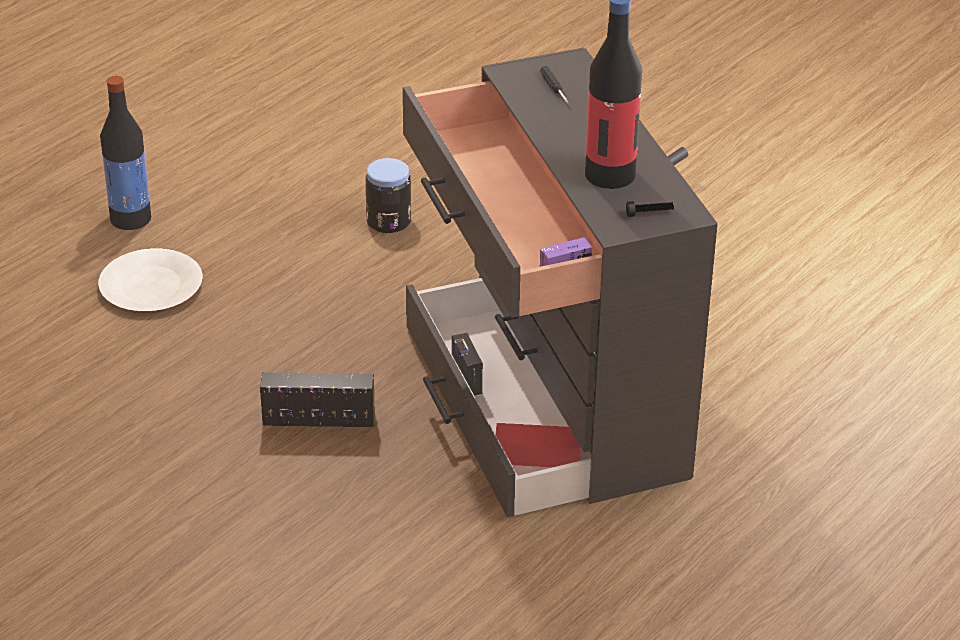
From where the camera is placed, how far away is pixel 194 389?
11.778 feet

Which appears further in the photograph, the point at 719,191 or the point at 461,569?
the point at 719,191

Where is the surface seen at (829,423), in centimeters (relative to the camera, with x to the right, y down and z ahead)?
(57.9, 17.1, 353.7)

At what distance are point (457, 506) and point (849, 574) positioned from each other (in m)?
0.617

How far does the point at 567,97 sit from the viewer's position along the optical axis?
11.086 ft

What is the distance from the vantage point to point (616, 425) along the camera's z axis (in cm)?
329.3

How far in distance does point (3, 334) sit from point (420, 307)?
28.82 inches

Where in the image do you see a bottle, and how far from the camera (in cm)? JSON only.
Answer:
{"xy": [124, 163], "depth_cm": 385.2}

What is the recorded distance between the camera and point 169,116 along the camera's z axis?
4.245 m

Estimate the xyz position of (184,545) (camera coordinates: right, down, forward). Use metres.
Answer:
(-0.457, 0.348, 3.299)

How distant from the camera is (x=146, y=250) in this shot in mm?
3872

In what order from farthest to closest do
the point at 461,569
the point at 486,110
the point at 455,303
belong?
the point at 455,303 → the point at 486,110 → the point at 461,569

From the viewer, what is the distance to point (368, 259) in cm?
388.0

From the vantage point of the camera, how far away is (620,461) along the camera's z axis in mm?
3345

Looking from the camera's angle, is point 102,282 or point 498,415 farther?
point 102,282

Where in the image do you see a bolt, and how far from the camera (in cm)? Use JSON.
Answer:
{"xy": [646, 207], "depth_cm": 312.1}

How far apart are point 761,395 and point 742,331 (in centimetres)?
17.3

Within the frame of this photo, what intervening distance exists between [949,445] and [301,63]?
5.351 feet

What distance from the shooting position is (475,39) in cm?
448.7
